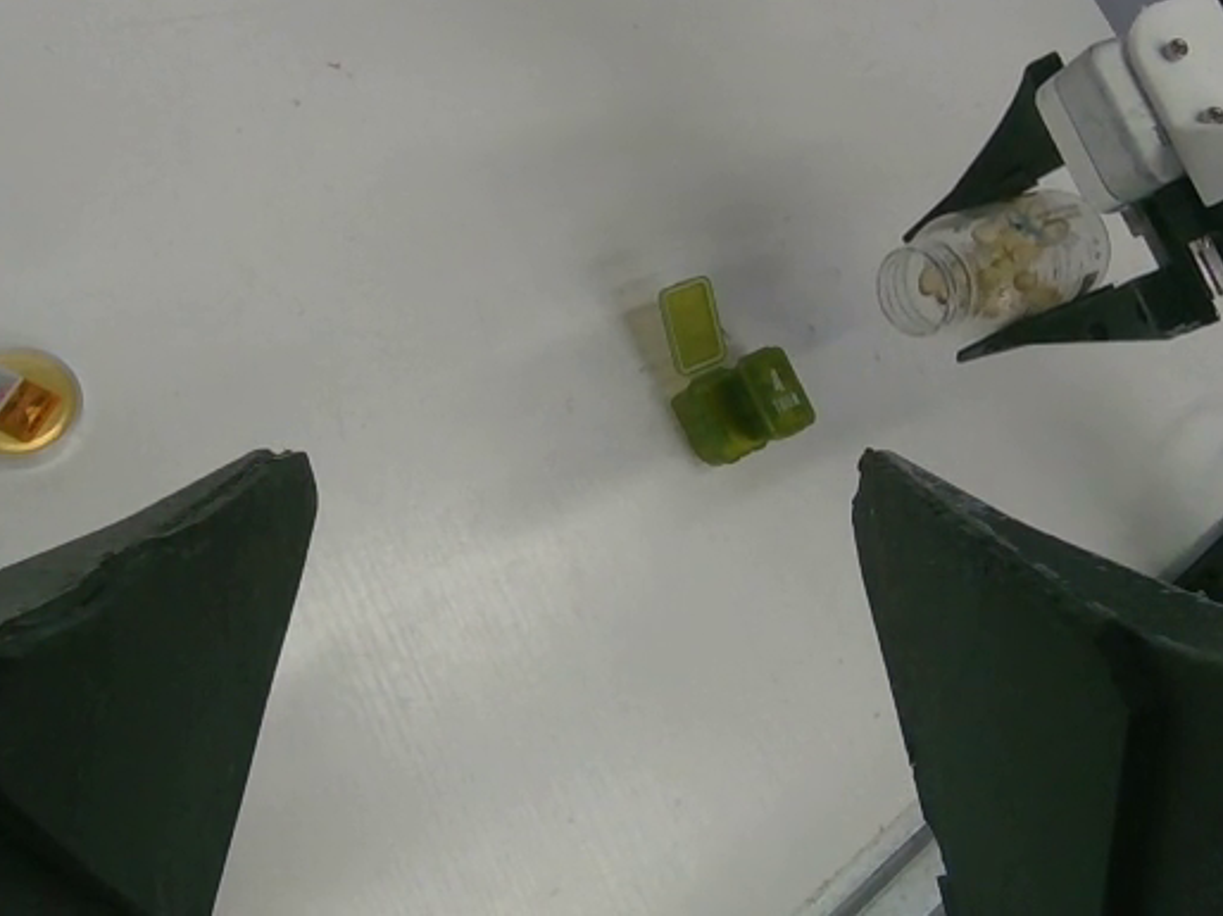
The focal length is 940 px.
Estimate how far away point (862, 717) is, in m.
0.418
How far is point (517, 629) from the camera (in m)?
0.367
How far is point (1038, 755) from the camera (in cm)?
8.6
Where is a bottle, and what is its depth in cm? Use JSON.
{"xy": [986, 267], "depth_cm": 34.7}
